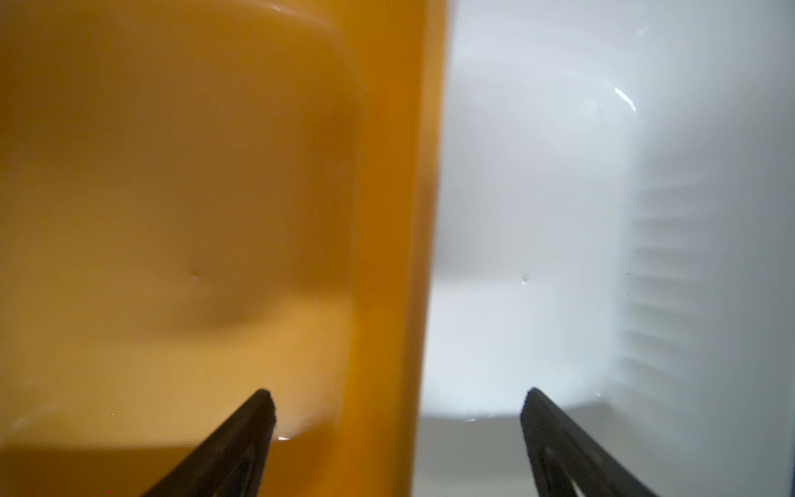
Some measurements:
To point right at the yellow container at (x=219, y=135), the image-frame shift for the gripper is up.
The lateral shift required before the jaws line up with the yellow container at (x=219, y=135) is 7.3 cm to the left.
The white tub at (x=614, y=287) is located 15.0 cm from the end effector's fingertips.
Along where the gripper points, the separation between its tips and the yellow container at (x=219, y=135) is 6.5 cm.
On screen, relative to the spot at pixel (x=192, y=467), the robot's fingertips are higher.
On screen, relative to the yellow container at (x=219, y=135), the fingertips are lower.
